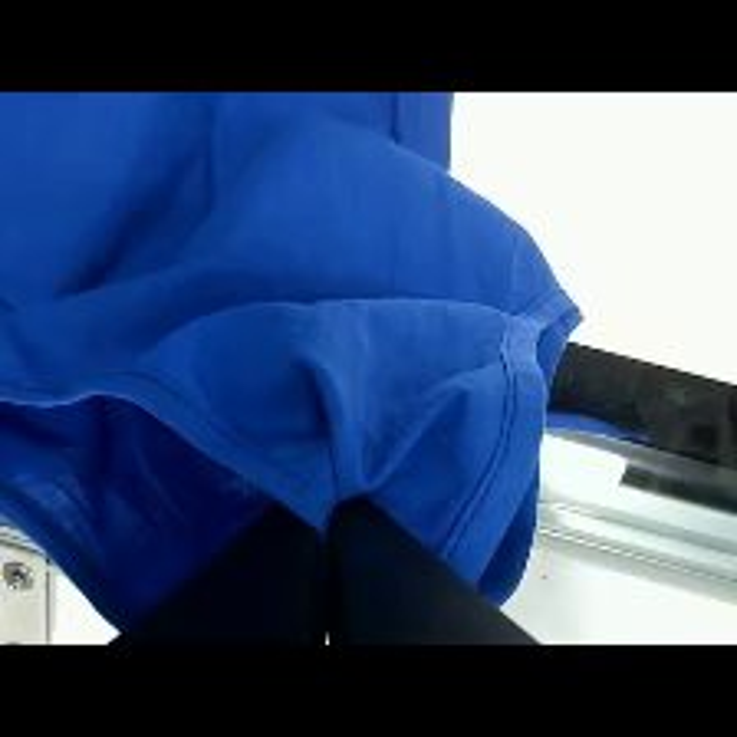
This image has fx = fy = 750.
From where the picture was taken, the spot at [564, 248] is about 311 mm away.
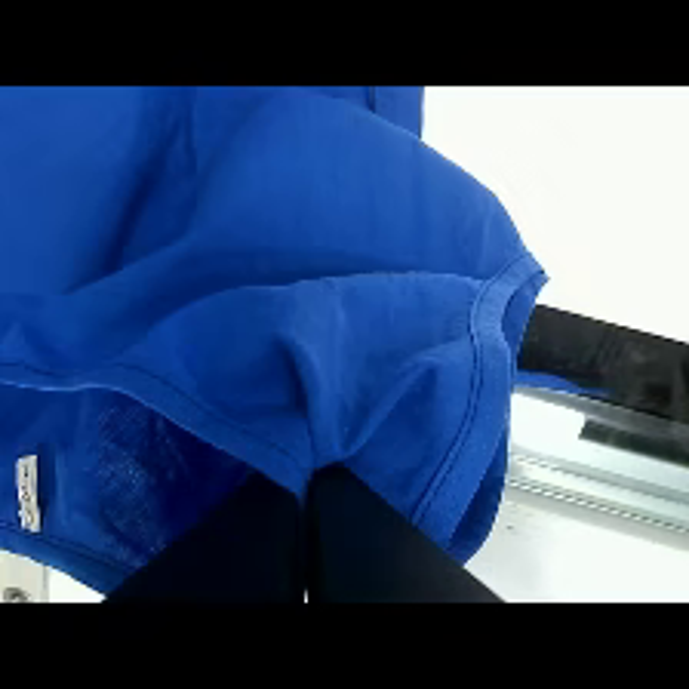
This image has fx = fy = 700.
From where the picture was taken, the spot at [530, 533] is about 389 mm away.
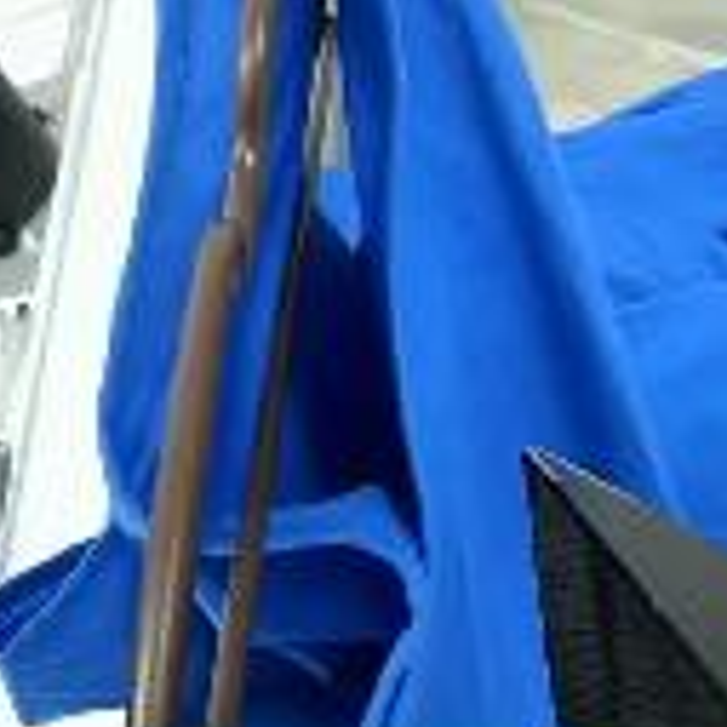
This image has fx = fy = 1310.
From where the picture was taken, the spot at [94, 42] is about 812 mm away.
